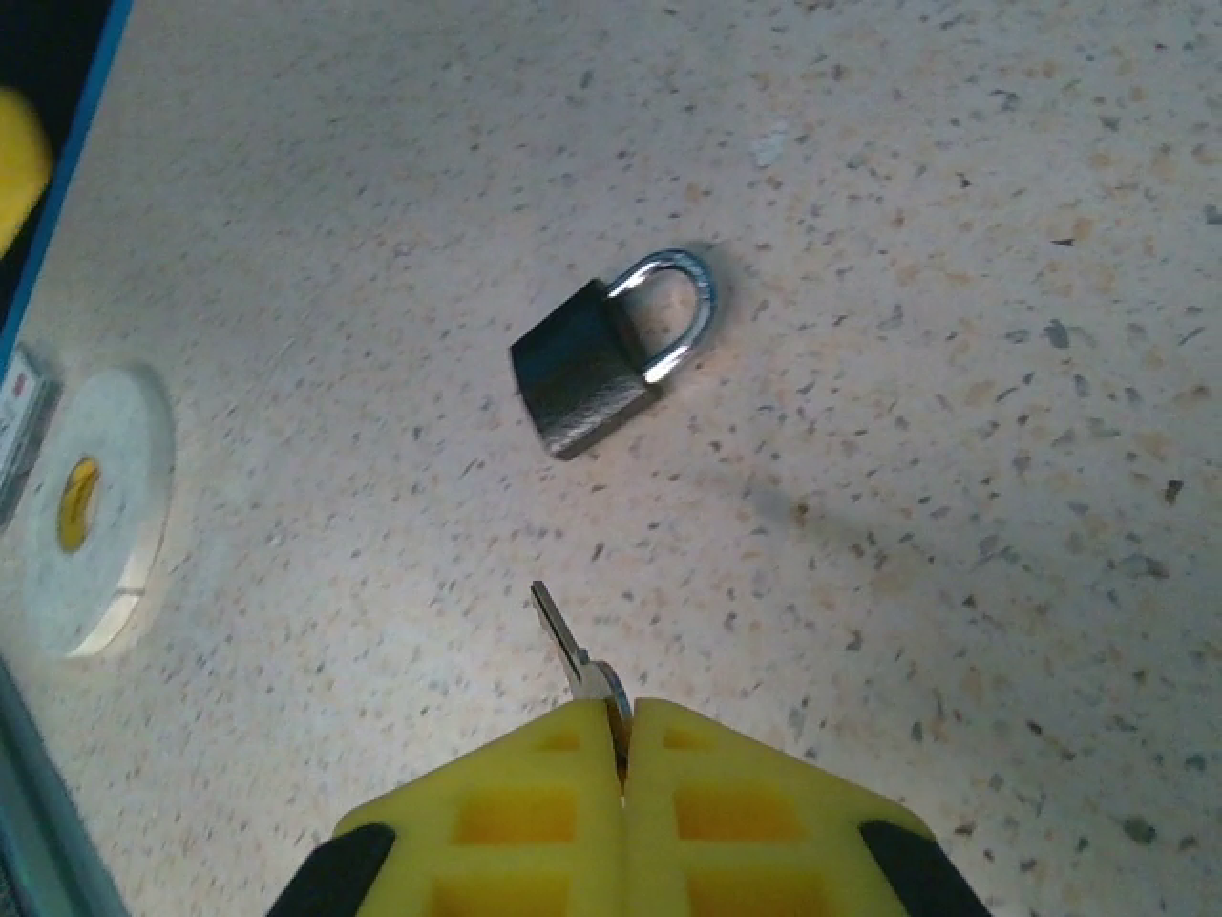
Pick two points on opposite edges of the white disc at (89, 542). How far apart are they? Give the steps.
True size ≈ 12.0 cm
Endpoints: (64, 655), (130, 367)
Apparent size = √((130 − 64)² + (655 − 367)²) = 295 px
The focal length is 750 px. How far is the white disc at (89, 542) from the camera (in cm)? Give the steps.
Distance from the camera = focal length × true size / apparent size = 750 × 12.0 / 295 = 30.5 cm
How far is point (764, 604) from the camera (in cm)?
14.1
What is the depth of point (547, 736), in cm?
8.0
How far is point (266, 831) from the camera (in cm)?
21.6
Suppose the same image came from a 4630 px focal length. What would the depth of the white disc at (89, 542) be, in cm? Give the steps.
Distance from the camera = focal length × true size / apparent size = 4630 × 12.0 / 295 = 188.3 cm
